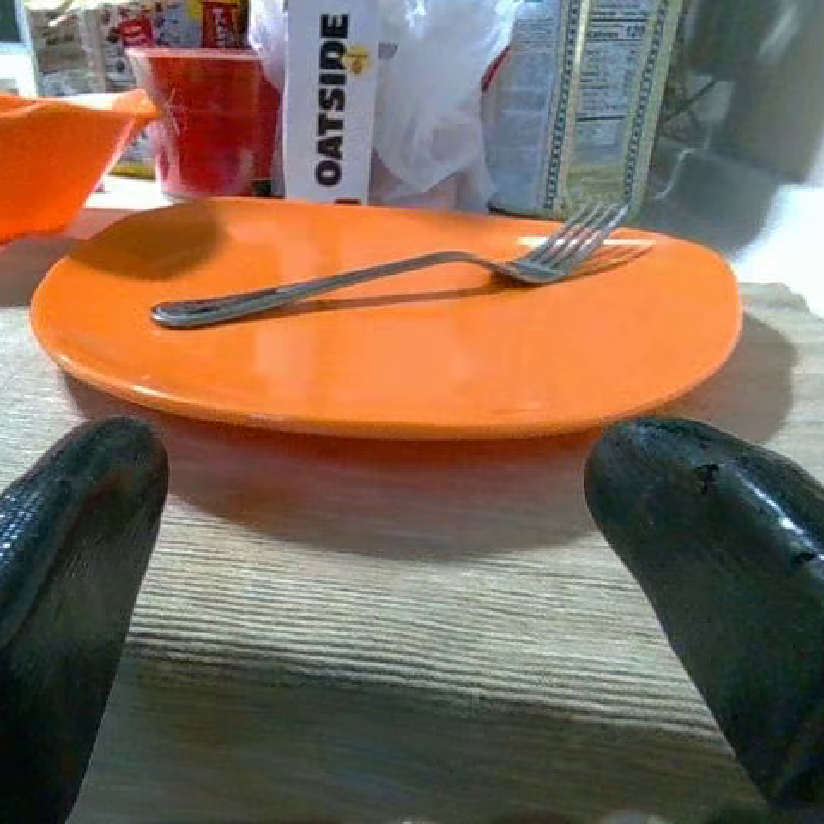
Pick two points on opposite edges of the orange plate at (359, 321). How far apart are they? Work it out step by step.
True size: about 18.7 cm
Opposite edges: (35, 296), (732, 350)
Size in pixels = sqrt((732 - 35)^2 + (350 - 296)^2) = 699 px
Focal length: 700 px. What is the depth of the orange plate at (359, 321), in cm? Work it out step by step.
Depth = focal length * true size / size in pixels = 700 * 18.7 / 699 = 18.7 cm
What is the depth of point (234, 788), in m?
0.109
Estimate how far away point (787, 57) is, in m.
0.342
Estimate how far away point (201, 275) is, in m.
0.248
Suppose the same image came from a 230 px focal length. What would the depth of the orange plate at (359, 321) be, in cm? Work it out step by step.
Depth = focal length * true size / size in pixels = 230 * 18.7 / 699 = 6.2 cm
